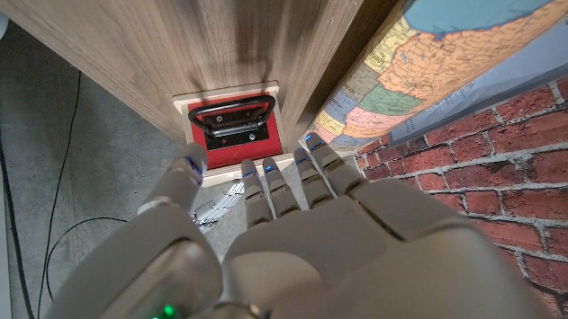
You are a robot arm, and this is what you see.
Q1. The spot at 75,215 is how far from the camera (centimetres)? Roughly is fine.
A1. 83

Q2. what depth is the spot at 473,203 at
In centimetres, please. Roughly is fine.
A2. 59

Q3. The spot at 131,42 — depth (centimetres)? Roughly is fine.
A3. 18

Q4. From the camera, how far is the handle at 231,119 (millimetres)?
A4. 283

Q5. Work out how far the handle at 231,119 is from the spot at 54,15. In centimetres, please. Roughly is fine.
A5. 17

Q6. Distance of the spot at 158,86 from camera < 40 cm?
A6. Yep

